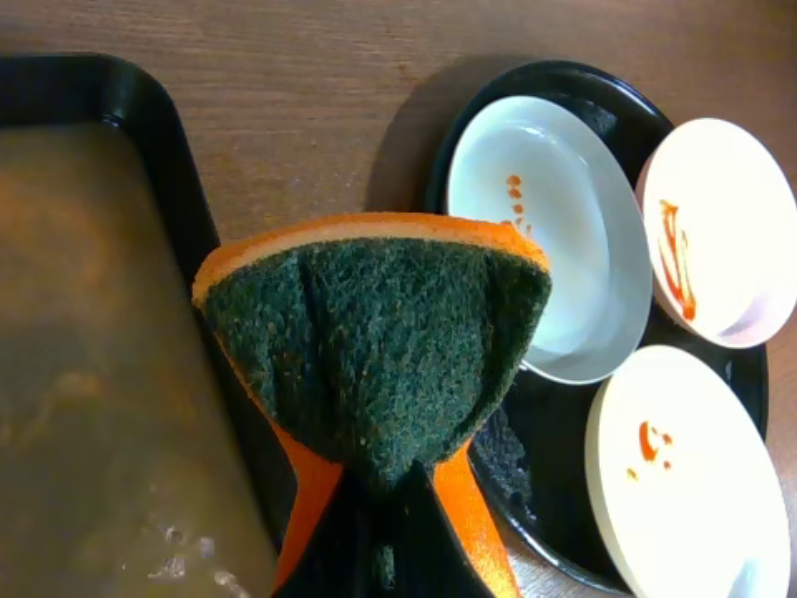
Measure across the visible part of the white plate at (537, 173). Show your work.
Actual size ≈ 18.6 cm
Edges: (490, 104), (621, 362)
Size in pixels = √((621 − 490)² + (362 − 104)²) = 289 px
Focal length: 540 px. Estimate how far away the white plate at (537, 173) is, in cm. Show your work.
Distance = focal length × actual size ÷ size in pixels = 540 × 18.6 ÷ 289 = 34.8 cm
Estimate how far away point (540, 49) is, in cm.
41.2
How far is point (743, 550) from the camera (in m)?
0.374
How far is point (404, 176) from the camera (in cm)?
31.5
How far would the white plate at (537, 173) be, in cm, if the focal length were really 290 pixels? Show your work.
Distance = focal length × actual size ÷ size in pixels = 290 × 18.6 ÷ 289 = 18.7 cm
